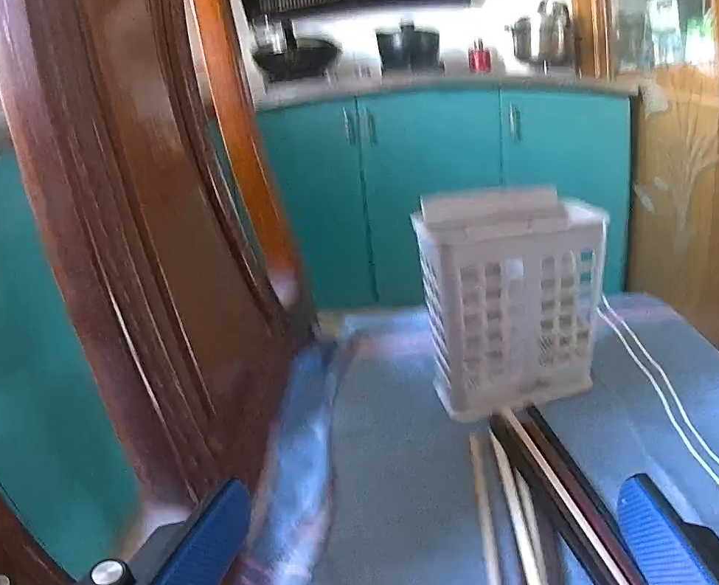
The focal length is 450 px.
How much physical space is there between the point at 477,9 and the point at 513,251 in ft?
5.546

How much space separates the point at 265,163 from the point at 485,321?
0.246m

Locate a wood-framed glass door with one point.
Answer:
(695, 136)

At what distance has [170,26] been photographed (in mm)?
253

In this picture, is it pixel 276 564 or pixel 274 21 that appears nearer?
pixel 276 564

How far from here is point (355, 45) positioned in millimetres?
1618

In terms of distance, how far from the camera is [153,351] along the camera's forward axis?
0.603ft

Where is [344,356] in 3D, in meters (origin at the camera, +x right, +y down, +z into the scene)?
(-0.016, 0.063, 0.447)

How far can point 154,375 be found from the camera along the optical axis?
0.182m

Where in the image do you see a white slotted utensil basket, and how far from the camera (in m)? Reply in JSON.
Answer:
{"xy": [511, 305], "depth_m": 0.324}

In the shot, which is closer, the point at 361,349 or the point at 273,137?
the point at 361,349

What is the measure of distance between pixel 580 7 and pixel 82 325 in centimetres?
197.5

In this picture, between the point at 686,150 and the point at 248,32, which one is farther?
the point at 248,32

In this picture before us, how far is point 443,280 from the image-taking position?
316 millimetres

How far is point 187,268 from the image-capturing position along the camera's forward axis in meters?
0.234

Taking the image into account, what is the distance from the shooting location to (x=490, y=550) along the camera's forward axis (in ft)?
0.747

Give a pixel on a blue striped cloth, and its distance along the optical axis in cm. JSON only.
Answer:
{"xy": [400, 468], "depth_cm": 30.5}

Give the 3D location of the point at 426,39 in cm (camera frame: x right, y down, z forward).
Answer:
(19.2, -87.1, 136.8)

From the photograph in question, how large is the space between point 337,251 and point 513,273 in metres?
1.156

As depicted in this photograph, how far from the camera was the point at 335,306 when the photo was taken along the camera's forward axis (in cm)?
152.6
